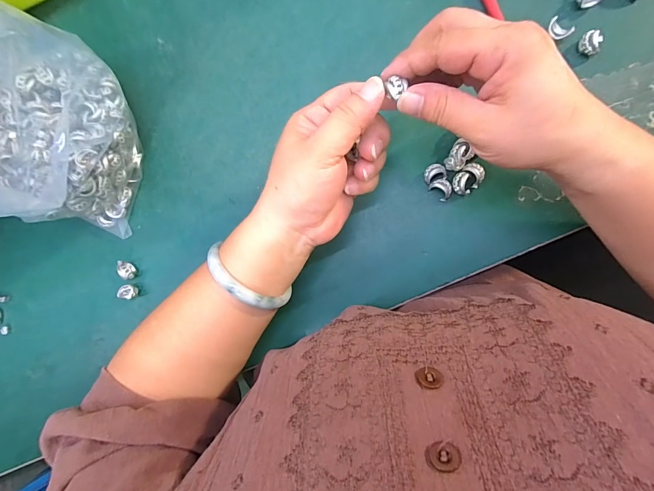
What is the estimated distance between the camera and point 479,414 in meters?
0.164

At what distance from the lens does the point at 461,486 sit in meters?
0.144

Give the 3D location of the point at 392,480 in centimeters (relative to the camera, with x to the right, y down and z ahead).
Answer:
(2.8, 10.1, 15.0)

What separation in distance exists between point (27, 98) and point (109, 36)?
0.113 meters

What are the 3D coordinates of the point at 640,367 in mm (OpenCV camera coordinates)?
(143, 56, 159)

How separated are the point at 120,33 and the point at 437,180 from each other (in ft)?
1.110

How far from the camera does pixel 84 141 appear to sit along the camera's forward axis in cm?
27.7

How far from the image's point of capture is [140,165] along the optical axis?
33.8 centimetres

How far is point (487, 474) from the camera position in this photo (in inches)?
5.70

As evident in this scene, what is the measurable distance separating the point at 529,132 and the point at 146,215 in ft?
1.059

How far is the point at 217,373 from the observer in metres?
0.260

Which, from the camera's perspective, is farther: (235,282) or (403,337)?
(235,282)

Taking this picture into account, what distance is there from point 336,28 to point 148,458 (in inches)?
13.89

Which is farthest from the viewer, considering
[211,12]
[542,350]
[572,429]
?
[211,12]

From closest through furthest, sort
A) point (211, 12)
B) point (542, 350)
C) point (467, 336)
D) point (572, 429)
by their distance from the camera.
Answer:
point (572, 429)
point (542, 350)
point (467, 336)
point (211, 12)

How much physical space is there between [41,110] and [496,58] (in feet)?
1.083

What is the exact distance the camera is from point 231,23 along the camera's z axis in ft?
1.065

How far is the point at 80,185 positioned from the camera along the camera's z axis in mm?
287

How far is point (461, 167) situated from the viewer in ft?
0.923

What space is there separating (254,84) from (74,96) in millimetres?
147

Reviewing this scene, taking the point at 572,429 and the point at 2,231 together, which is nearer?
the point at 572,429

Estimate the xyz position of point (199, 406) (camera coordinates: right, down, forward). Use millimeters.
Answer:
(-90, 113, 246)

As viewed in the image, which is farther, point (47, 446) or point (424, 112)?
point (47, 446)
